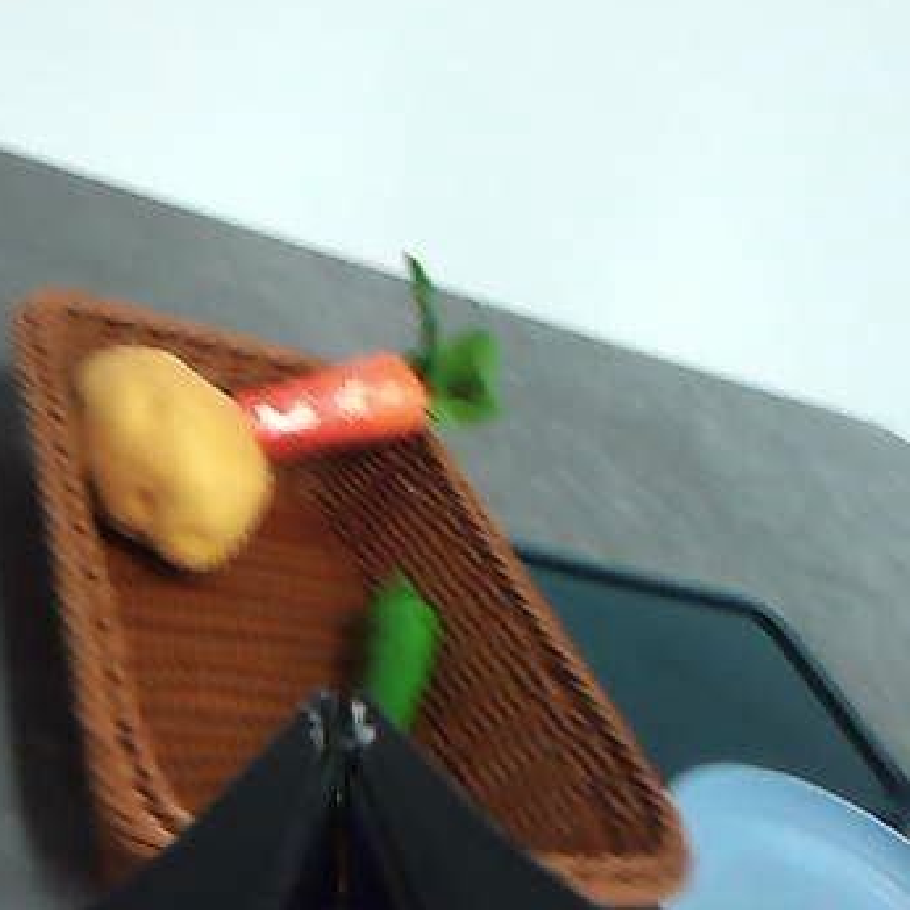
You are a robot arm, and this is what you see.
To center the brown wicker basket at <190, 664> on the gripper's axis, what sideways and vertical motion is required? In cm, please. 5.3 to the left and 13.0 down
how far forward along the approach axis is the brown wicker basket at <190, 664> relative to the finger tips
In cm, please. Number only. 26.2
